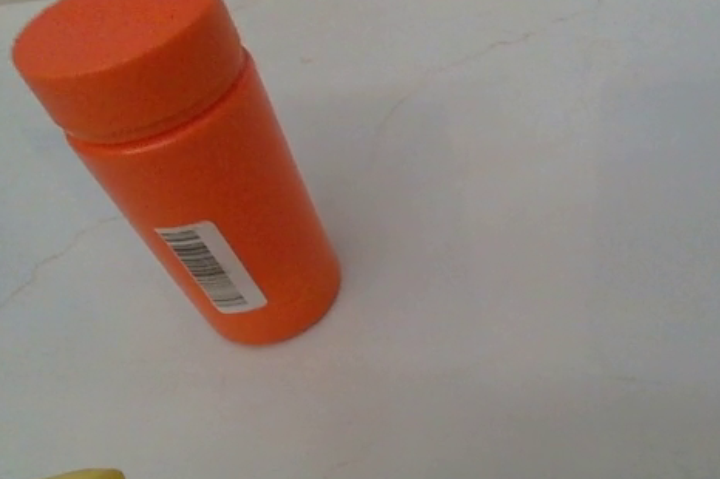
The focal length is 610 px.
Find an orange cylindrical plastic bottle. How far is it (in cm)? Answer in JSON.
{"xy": [136, 62], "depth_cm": 13.0}
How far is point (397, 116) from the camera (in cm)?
28.1
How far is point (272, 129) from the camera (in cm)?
16.9
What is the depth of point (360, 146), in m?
0.27
